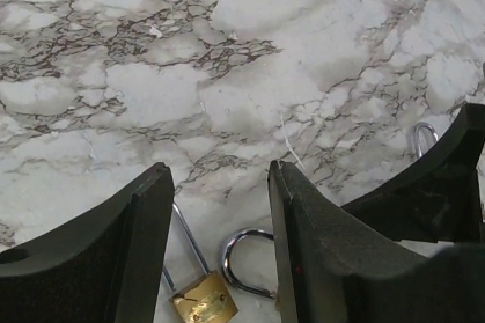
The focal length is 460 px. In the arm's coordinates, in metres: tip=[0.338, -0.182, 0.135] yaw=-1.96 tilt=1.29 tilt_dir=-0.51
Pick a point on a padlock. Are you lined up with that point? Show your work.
Padlock: at (204, 305)
Where the gripper would land if it went straight down: (141, 224)
Error right in the image ~ 0.035 m
Error up in the image ~ -0.042 m
Image right, in the arm's axes = (cos(yaw), sin(yaw)) = (cos(-1.96), sin(-1.96)) = (-0.379, -0.925)
Image up, in the arm's axes = (-sin(yaw), cos(yaw)) = (0.925, -0.379)
Move = error right * image right + error up * image up = 0.035 * (-0.379, -0.925) + (-0.042) * (0.925, -0.379) = (-0.052, -0.016) m
Goal = tip + move = (0.338, -0.182) + (-0.052, -0.016) = (0.286, -0.198) m
Distance to move = sqrt((-0.052)**2 + (-0.016)**2) = 0.054 m
Lined up (within 0.02 m)? 0.054 >= 0.02, so no
